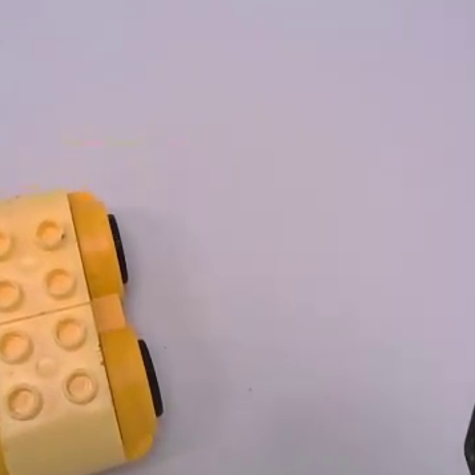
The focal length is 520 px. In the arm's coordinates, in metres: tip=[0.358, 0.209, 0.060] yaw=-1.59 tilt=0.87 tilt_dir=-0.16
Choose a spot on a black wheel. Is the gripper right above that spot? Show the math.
Black wheel: at (144, 347)
Going straight down, the gripper lands at: (172, 445)
Offset right in the picture: about -0.013 m
Offset up in the picture: about 0.030 m
Picture right, in the arm's axes = (cos(yaw), sin(yaw)) = (cos(-1.59), sin(-1.59)) = (-0.019, -1.000)
Picture up, in the arm's axes = (-sin(yaw), cos(yaw)) = (1.000, -0.019)
Move = offset right * picture right + offset up * picture up = -0.013 * (-0.019, -1.000) + 0.030 * (1.000, -0.019) = (0.030, 0.012) m
Goal = tip + move = (0.358, 0.209) + (0.030, 0.012) = (0.388, 0.221) m
Length of the move = sqrt(0.030^2 + 0.012^2) = 0.032 m
Lined up (within 0.02 m)? 0.032 >= 0.02, so no
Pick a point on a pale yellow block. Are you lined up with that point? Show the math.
Pale yellow block: at (57, 425)
Going straight down, the gripper lands at: (172, 445)
Offset right in the picture: about -0.036 m
Offset up in the picture: about 0.004 m
Picture right, in the arm's axes = (cos(yaw), sin(yaw)) = (cos(-1.59), sin(-1.59)) = (-0.019, -1.000)
Picture up, in the arm's axes = (-sin(yaw), cos(yaw)) = (1.000, -0.019)
Move = offset right * picture right + offset up * picture up = -0.036 * (-0.019, -1.000) + 0.004 * (1.000, -0.019) = (0.005, 0.036) m
Goal = tip + move = (0.358, 0.209) + (0.005, 0.036) = (0.363, 0.245) m
Length of the move = sqrt(0.005^2 + 0.036^2) = 0.036 m
Lined up (within 0.02 m)? 0.036 >= 0.02, so no
